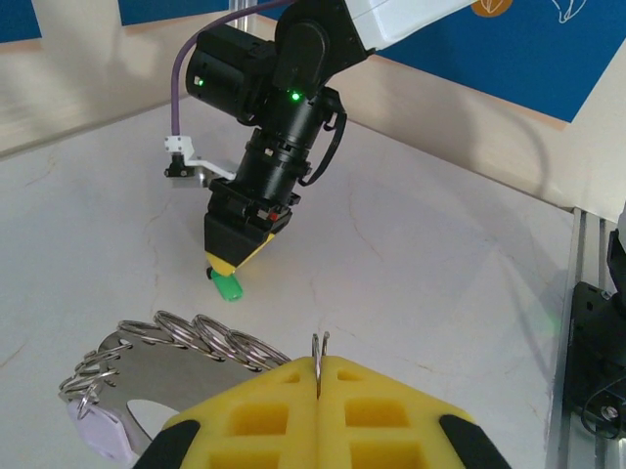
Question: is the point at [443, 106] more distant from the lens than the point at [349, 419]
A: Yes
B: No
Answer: A

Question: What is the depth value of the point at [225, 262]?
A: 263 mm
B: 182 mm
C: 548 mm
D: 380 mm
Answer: D

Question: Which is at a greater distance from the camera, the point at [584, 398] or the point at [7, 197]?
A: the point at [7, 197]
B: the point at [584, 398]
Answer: A

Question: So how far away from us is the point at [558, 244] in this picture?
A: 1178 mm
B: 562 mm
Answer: B

